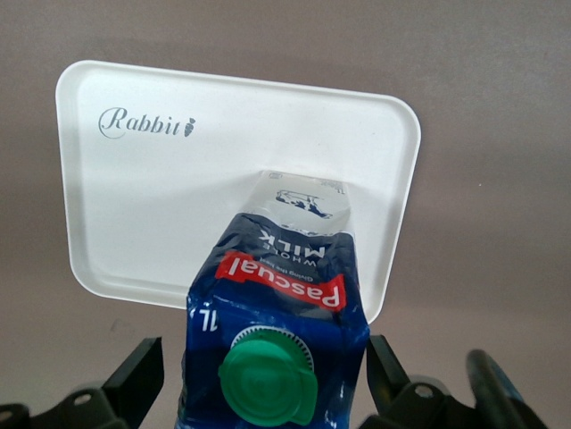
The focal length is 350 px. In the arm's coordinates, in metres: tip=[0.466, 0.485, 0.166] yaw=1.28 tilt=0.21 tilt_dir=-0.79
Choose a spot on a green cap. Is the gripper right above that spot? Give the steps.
Green cap: pixel (268, 382)
Going straight down, the gripper lands at: (265, 341)
Offset right in the image ≈ 0.008 m
Offset up in the image ≈ 0.017 m (measured in the arm's xy plane; from this camera angle, the point appears below the landing spot)
Image right, in the arm's axes = (cos(yaw), sin(yaw)) = (cos(1.28), sin(1.28)) = (0.287, 0.958)
Image up, in the arm's axes = (-sin(yaw), cos(yaw)) = (-0.958, 0.287)
Move = offset right · image right + offset up · image up = 0.008 · (0.287, 0.958) + 0.017 · (-0.958, 0.287) = (-0.014, 0.013) m
Target = tip + move = (0.466, 0.485) + (-0.014, 0.013) = (0.452, 0.498) m
Distance to move = √((-0.014)² + 0.013²) = 0.019 m
Lined up (within 0.02 m)? 0.019 < 0.02, so yes
